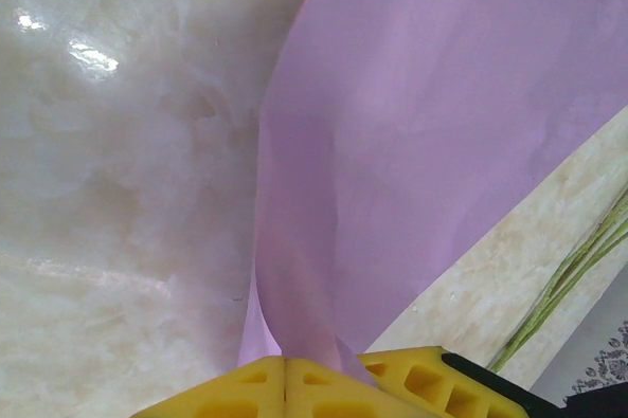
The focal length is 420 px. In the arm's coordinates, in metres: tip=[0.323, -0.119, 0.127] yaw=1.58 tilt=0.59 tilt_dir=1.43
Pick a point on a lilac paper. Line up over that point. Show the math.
Lilac paper: at (431, 91)
Going straight down, the gripper lands at: (137, 192)
Gap right in the picture ≈ 0.167 m
Gap up in the picture ≈ 0.023 m
Picture right, in the arm's axes = (cos(yaw), sin(yaw)) = (cos(1.58), sin(1.58)) = (-0.009, 1.000)
Picture up, in the arm's axes = (-sin(yaw), cos(yaw)) = (-1.000, -0.009)
Move = gap right × picture right + gap up × picture up = 0.167 × (-0.009, 1.000) + 0.023 × (-1.000, -0.009) = (-0.025, 0.167) m
Goal = tip + move = (0.323, -0.119) + (-0.025, 0.167) = (0.298, 0.048) m
Length of the move = √((-0.025)² + 0.167²) = 0.169 m
Lined up before moving (within 0.02 m)? 0.169 ≥ 0.02, so no
